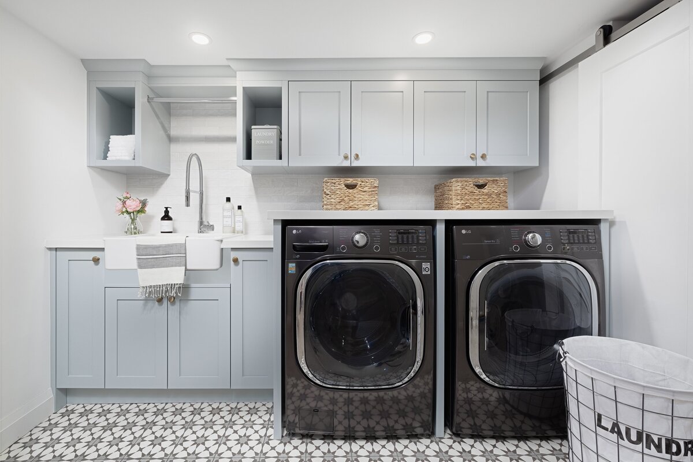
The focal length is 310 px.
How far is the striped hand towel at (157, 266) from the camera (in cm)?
168.9
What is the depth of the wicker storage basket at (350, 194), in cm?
198.3
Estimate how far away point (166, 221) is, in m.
2.30
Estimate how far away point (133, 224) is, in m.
2.22
